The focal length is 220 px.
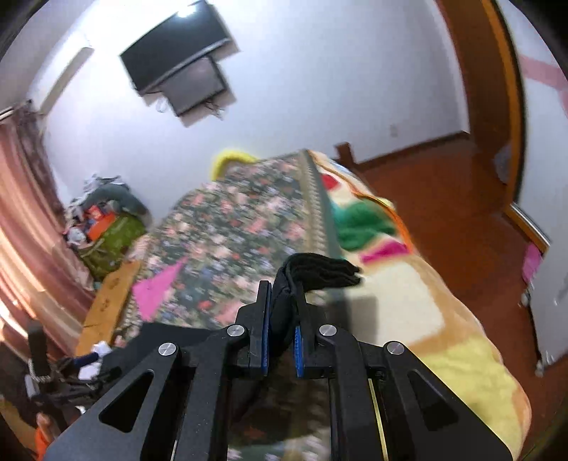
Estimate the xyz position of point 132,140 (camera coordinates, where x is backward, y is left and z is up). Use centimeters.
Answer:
(-134.3, 115.3, 75.1)

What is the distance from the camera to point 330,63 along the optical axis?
114.5 cm

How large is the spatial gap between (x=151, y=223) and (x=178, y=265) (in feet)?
4.629

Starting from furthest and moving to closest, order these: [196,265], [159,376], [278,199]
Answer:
[278,199] > [196,265] > [159,376]

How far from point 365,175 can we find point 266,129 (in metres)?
0.855

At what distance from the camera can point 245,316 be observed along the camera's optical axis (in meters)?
0.088

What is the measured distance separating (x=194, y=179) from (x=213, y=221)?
3.340ft

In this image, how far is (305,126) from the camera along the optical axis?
4.714 feet

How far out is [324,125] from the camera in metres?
1.434

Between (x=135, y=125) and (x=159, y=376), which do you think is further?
(x=135, y=125)

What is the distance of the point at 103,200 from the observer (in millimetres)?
1374

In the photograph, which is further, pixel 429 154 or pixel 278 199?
pixel 429 154

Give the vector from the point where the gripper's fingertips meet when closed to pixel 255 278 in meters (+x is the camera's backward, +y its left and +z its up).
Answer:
(-0.325, 0.048, -0.054)

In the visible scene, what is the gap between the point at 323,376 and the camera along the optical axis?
6.5cm

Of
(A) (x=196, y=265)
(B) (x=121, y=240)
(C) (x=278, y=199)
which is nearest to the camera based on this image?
(A) (x=196, y=265)

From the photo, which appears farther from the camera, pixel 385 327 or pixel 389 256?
pixel 389 256

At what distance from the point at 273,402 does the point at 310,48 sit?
1.721 metres

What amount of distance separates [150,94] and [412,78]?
2.021 meters

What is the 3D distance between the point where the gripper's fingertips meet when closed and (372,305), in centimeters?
18.5

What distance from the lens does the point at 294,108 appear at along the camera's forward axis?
1.349 meters

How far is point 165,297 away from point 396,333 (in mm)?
512

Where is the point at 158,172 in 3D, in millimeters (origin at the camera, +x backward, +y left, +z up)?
(-1540, 963, 507)

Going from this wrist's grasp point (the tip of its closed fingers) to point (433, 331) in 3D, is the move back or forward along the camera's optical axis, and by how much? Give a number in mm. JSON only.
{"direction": "forward", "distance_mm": 67}

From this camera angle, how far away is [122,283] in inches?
32.14

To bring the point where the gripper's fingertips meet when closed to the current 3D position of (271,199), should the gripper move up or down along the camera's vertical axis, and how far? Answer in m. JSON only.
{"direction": "up", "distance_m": 0.144}

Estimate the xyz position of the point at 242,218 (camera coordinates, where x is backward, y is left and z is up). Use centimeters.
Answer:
(-68.8, 11.2, 5.2)

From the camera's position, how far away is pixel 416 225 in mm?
1083
